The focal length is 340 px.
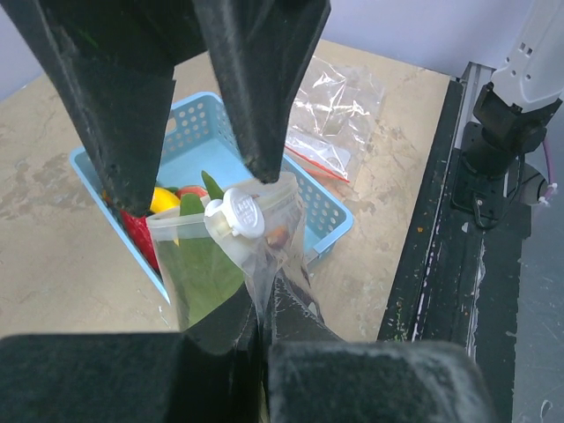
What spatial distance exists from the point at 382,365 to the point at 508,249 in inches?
20.25

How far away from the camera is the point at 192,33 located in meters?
0.138

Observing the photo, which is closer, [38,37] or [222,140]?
[38,37]

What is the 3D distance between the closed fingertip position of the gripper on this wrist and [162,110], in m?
0.077

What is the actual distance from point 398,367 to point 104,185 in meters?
0.100

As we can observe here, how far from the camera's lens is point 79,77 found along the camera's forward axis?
0.319 feet

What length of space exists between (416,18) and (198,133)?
498 mm

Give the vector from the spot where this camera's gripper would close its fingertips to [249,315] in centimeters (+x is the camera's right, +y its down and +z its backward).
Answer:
(-0.1, 0.1, 5.9)

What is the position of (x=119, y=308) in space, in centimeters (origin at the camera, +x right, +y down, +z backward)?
(-19.3, 10.9, -39.4)

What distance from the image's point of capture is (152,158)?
11.8 centimetres

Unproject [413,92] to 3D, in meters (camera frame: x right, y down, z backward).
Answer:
(0.245, -0.236, -0.656)

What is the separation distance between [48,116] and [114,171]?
1.963 feet

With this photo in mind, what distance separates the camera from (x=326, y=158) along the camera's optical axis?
0.524m

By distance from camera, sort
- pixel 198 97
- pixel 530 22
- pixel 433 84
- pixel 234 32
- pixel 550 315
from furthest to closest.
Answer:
pixel 433 84, pixel 198 97, pixel 550 315, pixel 530 22, pixel 234 32

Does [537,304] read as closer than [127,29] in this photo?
No

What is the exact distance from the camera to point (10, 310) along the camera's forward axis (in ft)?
1.266

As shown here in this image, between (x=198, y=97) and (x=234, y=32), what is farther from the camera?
(x=198, y=97)

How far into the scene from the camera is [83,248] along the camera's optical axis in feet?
1.426

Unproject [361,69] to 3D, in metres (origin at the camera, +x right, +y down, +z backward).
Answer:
(0.148, -0.286, -0.670)

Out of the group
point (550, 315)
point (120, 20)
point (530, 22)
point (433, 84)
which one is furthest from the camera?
point (433, 84)

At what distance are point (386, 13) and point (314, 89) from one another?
0.825 feet

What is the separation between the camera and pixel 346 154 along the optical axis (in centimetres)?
53.7

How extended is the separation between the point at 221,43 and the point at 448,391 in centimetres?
8.2

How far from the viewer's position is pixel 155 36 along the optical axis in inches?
5.23

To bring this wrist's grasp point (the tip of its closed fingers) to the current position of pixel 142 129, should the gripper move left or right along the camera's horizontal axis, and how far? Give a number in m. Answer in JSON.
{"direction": "left", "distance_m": 0.041}

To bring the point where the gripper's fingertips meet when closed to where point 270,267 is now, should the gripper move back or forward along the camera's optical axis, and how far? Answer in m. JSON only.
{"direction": "back", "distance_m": 0.035}

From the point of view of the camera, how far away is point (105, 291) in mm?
405
